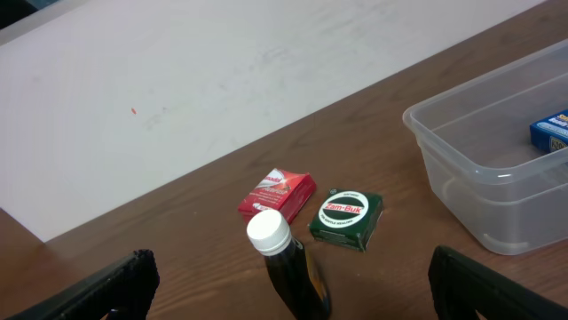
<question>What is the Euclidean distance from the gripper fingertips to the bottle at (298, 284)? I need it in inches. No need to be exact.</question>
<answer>6 in</answer>
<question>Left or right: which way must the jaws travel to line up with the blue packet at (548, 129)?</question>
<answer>right</answer>
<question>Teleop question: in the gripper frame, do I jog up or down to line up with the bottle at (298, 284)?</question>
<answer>down</answer>
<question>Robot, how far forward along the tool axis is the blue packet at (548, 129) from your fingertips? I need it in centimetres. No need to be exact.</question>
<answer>20 cm</answer>
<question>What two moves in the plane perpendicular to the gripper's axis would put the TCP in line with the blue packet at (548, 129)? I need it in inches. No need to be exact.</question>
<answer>right by 10 in and down by 1 in</answer>
